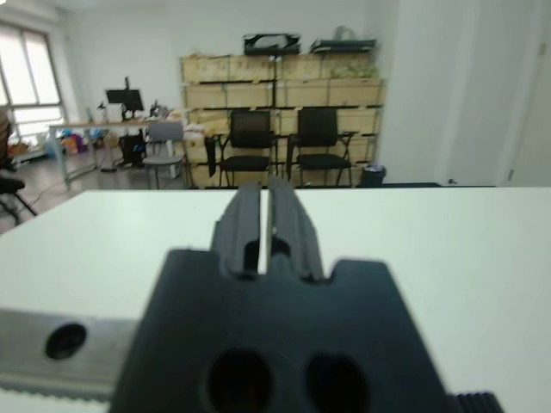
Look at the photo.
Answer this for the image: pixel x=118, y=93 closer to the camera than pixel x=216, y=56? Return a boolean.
False
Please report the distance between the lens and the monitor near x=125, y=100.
3.21 meters.
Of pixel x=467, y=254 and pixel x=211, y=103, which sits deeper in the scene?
Pixel x=211, y=103.
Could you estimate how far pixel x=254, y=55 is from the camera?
2.46 meters.
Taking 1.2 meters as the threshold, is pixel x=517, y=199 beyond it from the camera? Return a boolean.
False
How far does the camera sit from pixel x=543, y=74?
2.11 meters.
